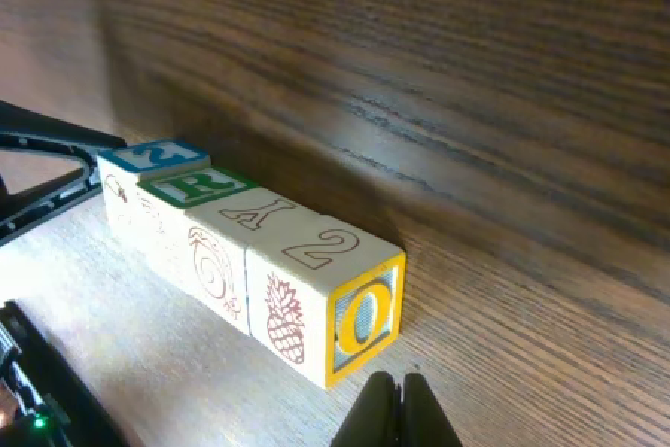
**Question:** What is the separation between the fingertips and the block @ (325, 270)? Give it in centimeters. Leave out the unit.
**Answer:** 3.6

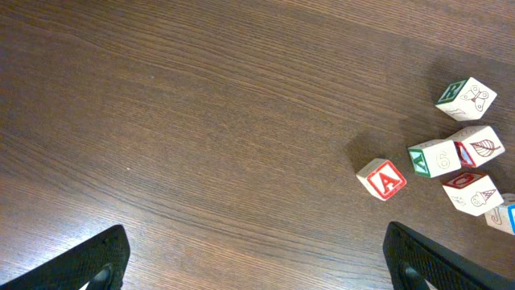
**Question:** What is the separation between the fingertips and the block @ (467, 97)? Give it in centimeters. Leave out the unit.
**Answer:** 26.7

